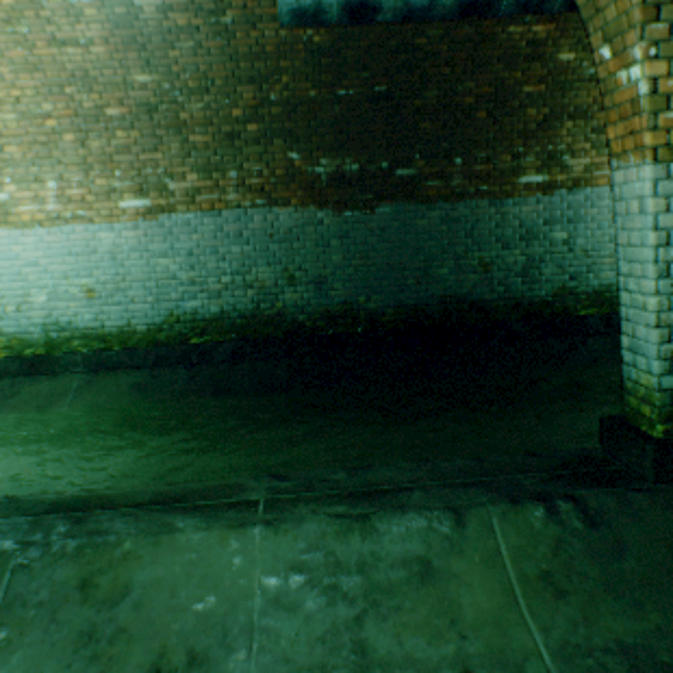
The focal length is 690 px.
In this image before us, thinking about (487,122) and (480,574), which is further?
(487,122)

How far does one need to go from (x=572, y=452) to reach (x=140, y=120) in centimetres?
627

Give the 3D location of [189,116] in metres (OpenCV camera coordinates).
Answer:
(-1.76, -2.67, 8.20)

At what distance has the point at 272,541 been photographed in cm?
371

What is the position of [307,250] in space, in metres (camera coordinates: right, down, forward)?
(-0.37, -1.10, 8.72)

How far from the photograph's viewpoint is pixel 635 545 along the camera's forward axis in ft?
11.9

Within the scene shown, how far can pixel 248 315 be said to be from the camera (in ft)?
28.9

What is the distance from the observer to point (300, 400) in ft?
25.9

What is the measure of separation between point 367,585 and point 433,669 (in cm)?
56

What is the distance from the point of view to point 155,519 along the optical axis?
398 cm

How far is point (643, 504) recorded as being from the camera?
150 inches

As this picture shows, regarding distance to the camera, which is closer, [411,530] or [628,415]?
[411,530]

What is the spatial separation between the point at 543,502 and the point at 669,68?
246 cm

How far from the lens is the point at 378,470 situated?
4518mm

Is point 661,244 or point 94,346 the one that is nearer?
point 661,244

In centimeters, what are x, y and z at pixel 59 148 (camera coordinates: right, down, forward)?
(-333, -228, 827)

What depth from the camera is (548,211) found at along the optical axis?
346 inches

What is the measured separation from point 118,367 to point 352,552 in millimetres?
5840

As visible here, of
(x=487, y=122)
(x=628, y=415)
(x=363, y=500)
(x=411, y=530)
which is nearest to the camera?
(x=411, y=530)

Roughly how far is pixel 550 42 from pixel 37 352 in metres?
7.29

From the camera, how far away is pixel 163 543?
12.2ft

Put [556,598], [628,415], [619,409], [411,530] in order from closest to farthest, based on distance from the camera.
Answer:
[556,598], [411,530], [628,415], [619,409]

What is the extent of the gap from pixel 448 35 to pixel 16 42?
15.8 ft
